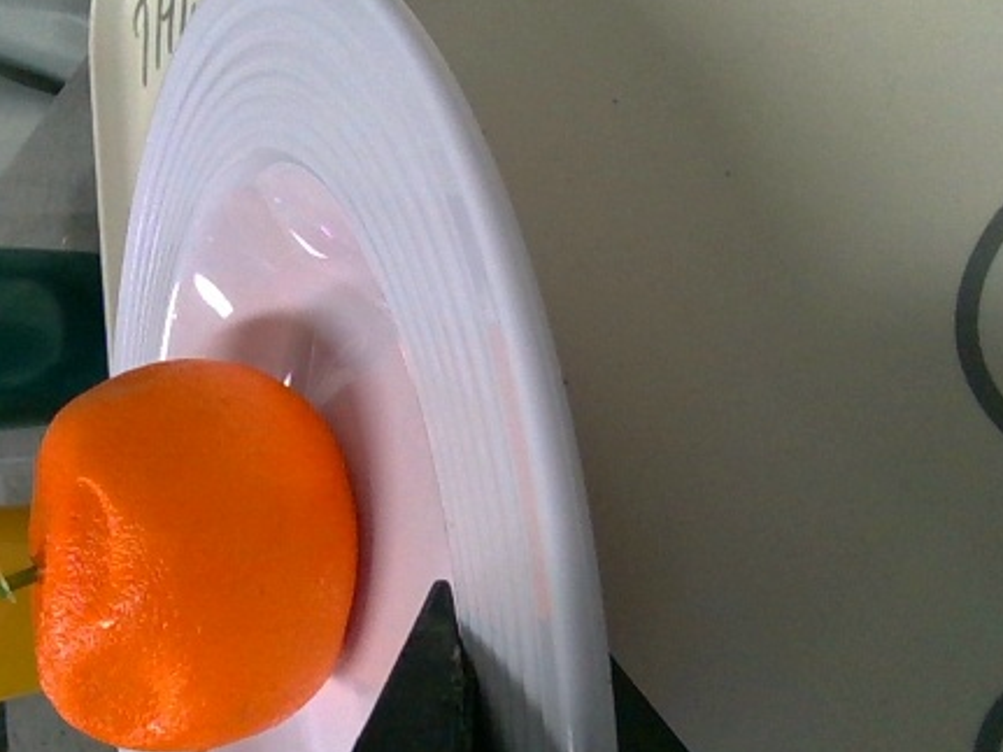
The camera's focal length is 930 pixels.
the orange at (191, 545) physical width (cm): 6
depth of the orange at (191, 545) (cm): 15
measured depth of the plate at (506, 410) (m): 0.07
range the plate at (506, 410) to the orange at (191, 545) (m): 0.09
